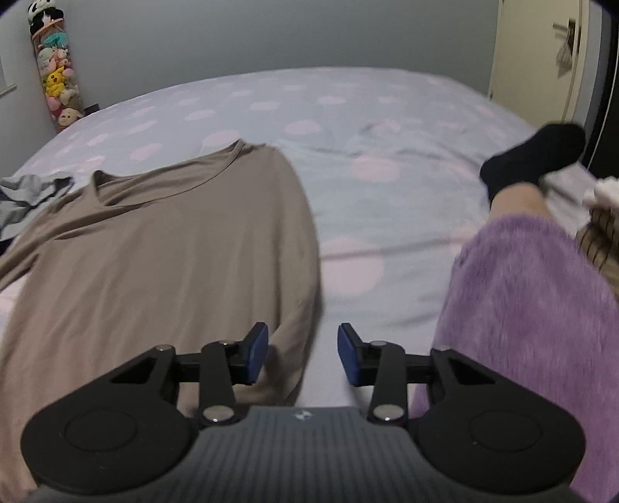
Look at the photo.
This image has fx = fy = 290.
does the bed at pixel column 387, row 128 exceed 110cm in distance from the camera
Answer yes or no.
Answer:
no
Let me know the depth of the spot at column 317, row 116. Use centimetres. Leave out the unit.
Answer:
53.3
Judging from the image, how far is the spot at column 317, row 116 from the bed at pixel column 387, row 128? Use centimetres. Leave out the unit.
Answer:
14.5
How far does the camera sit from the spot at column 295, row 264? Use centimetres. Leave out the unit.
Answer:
27.3
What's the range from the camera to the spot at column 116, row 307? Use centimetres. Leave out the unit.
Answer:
23.9
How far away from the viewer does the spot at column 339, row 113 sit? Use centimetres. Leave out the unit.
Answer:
54.1
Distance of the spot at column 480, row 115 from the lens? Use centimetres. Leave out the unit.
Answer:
59.5
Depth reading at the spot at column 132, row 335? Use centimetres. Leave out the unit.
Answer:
21.9
